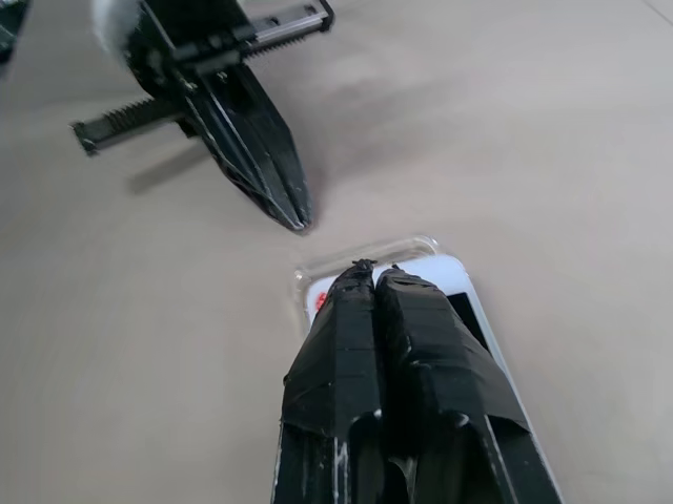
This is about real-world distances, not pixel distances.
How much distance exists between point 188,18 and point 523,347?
17.4cm

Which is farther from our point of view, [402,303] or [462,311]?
[462,311]

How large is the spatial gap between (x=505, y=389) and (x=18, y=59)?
33.9cm

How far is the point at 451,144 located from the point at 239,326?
0.125 metres

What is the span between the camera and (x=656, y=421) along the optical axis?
124 mm

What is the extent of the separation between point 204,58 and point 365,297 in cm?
13.3

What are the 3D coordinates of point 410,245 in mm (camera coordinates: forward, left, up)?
(168, -32, 3)

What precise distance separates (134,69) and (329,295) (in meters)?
0.157

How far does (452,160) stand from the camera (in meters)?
0.188

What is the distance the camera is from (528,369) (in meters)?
0.138

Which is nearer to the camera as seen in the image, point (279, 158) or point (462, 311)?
point (462, 311)

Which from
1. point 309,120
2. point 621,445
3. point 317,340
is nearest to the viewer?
point 317,340

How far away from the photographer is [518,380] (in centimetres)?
13.6

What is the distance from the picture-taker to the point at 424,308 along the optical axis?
2.82 inches

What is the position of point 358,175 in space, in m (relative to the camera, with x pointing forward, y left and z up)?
(0.189, -0.012, 0.034)

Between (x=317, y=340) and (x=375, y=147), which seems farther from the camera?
(x=375, y=147)

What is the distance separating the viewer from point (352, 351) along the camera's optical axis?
2.49 inches

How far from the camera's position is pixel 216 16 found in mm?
163

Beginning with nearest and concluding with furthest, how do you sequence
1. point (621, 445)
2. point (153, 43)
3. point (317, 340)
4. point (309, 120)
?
point (317, 340) < point (621, 445) < point (153, 43) < point (309, 120)

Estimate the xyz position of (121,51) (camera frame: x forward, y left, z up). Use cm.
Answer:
(17.2, 8.8, 8.4)

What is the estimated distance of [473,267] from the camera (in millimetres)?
160

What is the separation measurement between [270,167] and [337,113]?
0.056 meters

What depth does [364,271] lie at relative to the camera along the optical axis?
96mm
